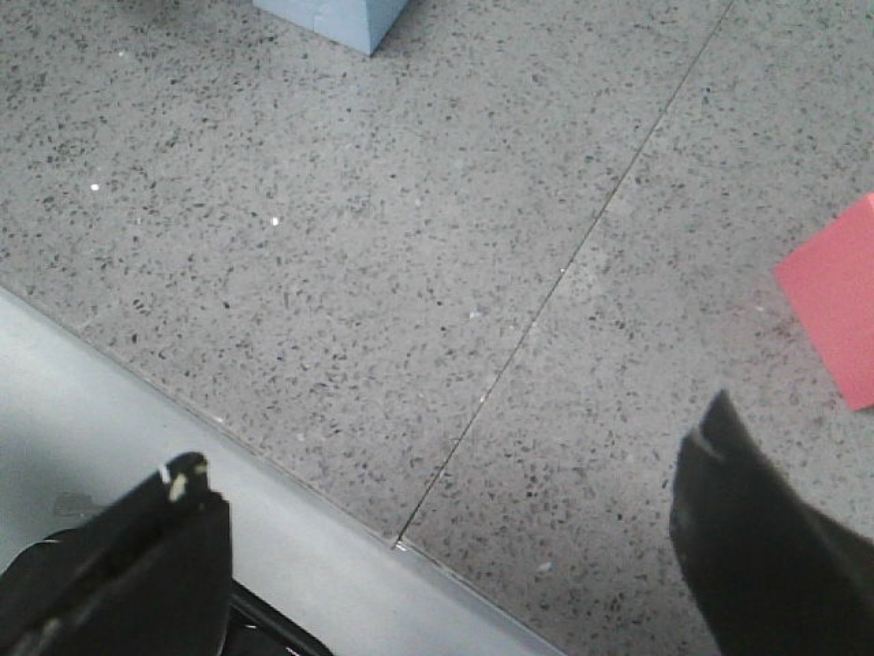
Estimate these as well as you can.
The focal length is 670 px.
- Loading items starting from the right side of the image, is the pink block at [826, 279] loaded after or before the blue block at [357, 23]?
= before
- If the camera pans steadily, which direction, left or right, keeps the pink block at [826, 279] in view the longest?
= right
